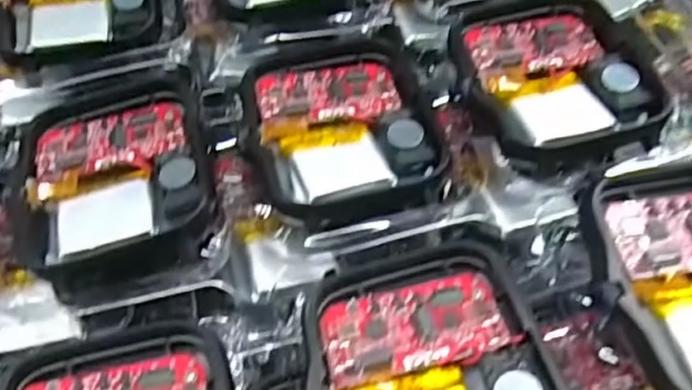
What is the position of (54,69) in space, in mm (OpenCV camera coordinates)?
(-66, -28, 147)

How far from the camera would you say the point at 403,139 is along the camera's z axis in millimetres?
132

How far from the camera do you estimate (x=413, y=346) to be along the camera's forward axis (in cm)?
10.8

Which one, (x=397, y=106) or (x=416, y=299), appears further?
(x=397, y=106)

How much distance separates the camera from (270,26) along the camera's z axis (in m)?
0.151

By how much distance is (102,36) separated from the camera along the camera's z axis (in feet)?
0.501

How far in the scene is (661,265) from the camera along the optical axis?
10.9cm

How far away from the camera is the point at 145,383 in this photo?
106 mm

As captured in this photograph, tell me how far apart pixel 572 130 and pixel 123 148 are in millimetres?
92

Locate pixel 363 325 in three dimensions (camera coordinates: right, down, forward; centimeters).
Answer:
(0.3, 2.2, 11.0)

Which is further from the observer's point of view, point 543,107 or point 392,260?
point 543,107

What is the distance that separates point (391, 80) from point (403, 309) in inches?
2.18

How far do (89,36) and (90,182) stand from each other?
0.043 m

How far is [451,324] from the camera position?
110 millimetres

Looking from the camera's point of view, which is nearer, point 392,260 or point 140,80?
point 392,260

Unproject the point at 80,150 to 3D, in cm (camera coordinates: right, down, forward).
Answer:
(-5.5, -0.9, 13.4)

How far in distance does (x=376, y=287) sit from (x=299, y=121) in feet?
0.133

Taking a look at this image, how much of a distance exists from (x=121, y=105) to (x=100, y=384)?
0.205ft

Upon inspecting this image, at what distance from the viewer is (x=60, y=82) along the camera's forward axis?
5.69 inches

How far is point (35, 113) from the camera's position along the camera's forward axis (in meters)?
0.139
